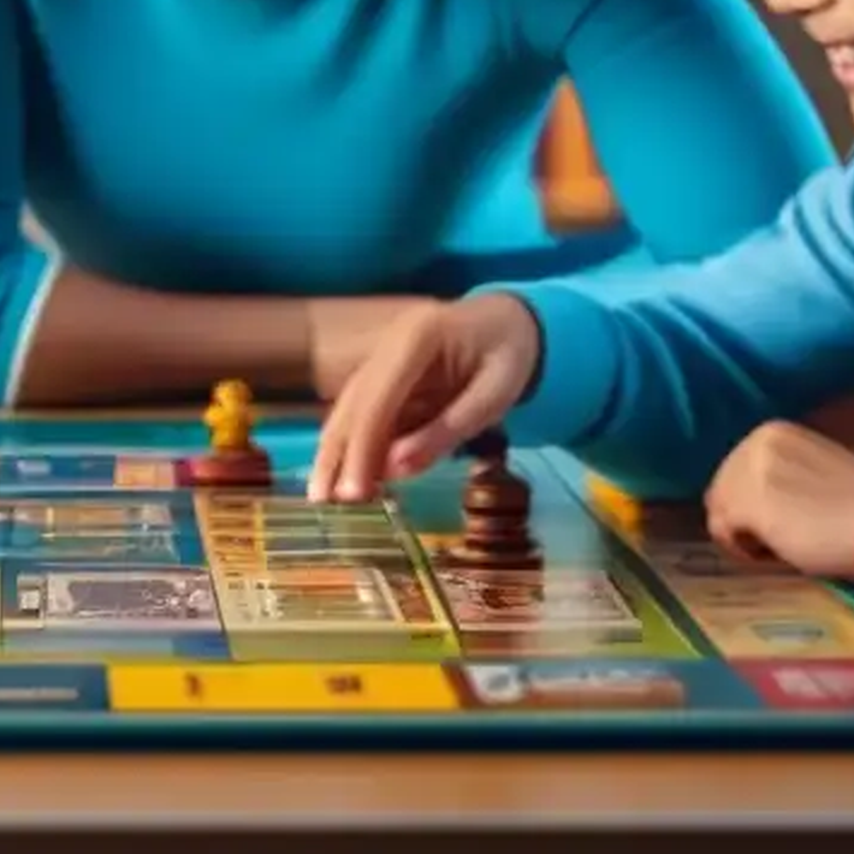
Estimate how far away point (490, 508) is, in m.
1.061
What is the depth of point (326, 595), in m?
1.007
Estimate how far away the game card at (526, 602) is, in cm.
100.6
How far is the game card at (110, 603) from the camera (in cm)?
100.3
